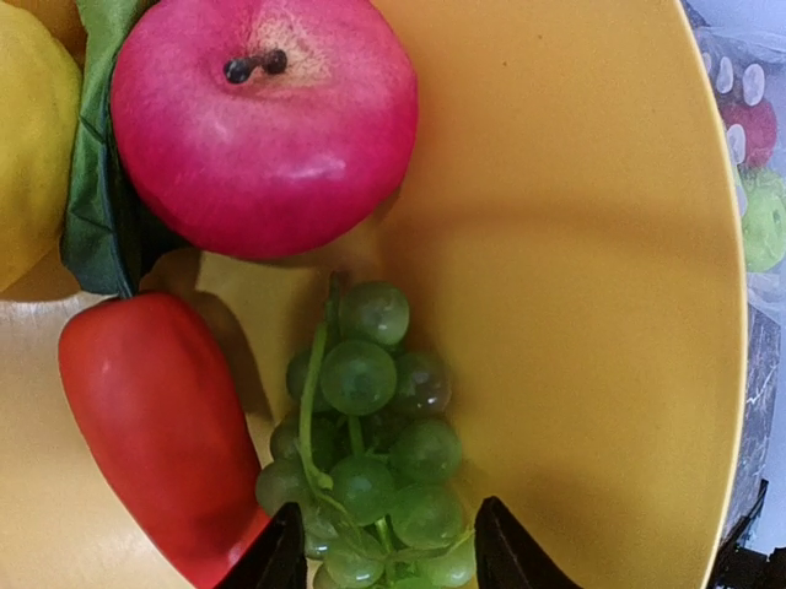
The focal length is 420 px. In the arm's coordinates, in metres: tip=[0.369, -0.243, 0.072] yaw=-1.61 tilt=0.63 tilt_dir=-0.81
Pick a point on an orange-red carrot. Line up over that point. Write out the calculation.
Orange-red carrot: at (161, 416)
Spot straight below the gripper: (381, 509)
Error right in the picture ~ -0.051 m
Error up in the picture ~ 0.028 m
Picture right, in the arm's axes = (cos(yaw), sin(yaw)) = (cos(-1.61), sin(-1.61)) = (-0.039, -0.999)
Picture up, in the arm's axes = (-sin(yaw), cos(yaw)) = (0.999, -0.039)
Move = error right * picture right + error up * picture up = -0.051 * (-0.039, -0.999) + 0.028 * (0.999, -0.039) = (0.030, 0.050) m
New position = tip + move = (0.369, -0.243) + (0.030, 0.050) = (0.399, -0.193) m
Distance to move = sqrt(0.030**2 + 0.050**2) = 0.058 m
Lined up before the move (within 0.02 m)? 0.058 >= 0.02, so no
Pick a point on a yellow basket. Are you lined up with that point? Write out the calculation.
Yellow basket: at (577, 307)
Spot straight below the gripper: (381, 509)
Error right in the picture ~ 0.023 m
Error up in the picture ~ 0.051 m
Picture right, in the arm's axes = (cos(yaw), sin(yaw)) = (cos(-1.61), sin(-1.61)) = (-0.039, -0.999)
Picture up, in the arm's axes = (-sin(yaw), cos(yaw)) = (0.999, -0.039)
Move = error right * picture right + error up * picture up = 0.023 * (-0.039, -0.999) + 0.051 * (0.999, -0.039) = (0.050, -0.025) m
New position = tip + move = (0.369, -0.243) + (0.050, -0.025) = (0.419, -0.268) m
Distance to move = sqrt(0.050**2 + (-0.025)**2) = 0.056 m
Lined up (within 0.02 m)? 0.056 >= 0.02, so no
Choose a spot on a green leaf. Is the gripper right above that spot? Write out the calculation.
Green leaf: at (98, 184)
Spot straight below the gripper: (381, 509)
Error right in the picture ~ -0.066 m
Error up in the picture ~ 0.080 m
Picture right, in the arm's axes = (cos(yaw), sin(yaw)) = (cos(-1.61), sin(-1.61)) = (-0.039, -0.999)
Picture up, in the arm's axes = (-sin(yaw), cos(yaw)) = (0.999, -0.039)
Move = error right * picture right + error up * picture up = -0.066 * (-0.039, -0.999) + 0.080 * (0.999, -0.039) = (0.082, 0.063) m
New position = tip + move = (0.369, -0.243) + (0.082, 0.063) = (0.451, -0.180) m
Distance to move = sqrt(0.082**2 + 0.063**2) = 0.103 m
Lined up (within 0.02 m)? 0.103 >= 0.02, so no
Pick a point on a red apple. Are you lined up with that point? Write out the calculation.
Red apple: at (264, 122)
Spot straight below the gripper: (381, 509)
Error right in the picture ~ -0.031 m
Error up in the picture ~ 0.084 m
Picture right, in the arm's axes = (cos(yaw), sin(yaw)) = (cos(-1.61), sin(-1.61)) = (-0.039, -0.999)
Picture up, in the arm's axes = (-sin(yaw), cos(yaw)) = (0.999, -0.039)
Move = error right * picture right + error up * picture up = -0.031 * (-0.039, -0.999) + 0.084 * (0.999, -0.039) = (0.085, 0.028) m
New position = tip + move = (0.369, -0.243) + (0.085, 0.028) = (0.454, -0.215) m
Distance to move = sqrt(0.085**2 + 0.028**2) = 0.089 m
Lined up (within 0.02 m)? 0.089 >= 0.02, so no
